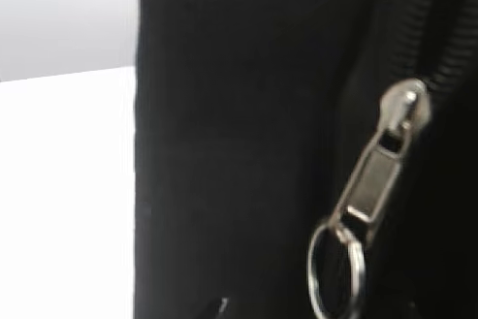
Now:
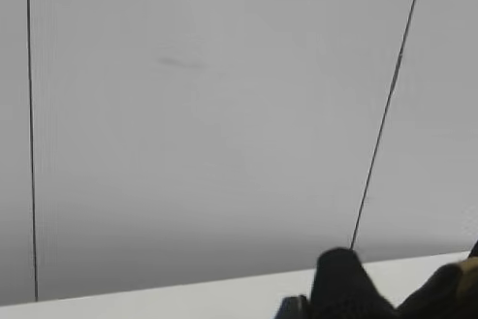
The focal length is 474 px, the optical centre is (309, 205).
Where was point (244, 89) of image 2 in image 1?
out of view
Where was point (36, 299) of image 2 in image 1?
out of view
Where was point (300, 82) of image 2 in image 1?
out of view
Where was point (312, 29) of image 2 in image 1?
out of view
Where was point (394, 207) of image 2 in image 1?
out of view
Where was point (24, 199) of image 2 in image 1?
out of view
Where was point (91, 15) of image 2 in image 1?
out of view
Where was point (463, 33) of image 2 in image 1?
out of view
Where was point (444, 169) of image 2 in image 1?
out of view
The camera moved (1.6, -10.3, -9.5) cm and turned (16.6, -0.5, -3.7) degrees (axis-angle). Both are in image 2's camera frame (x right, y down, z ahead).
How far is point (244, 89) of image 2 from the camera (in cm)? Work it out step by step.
In image 1: out of view, so can't triangulate
Depth by eye ~ 52.3 cm
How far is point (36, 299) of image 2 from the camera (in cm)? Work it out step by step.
In image 1: out of view, so can't triangulate
Depth by eye ~ 53.0 cm
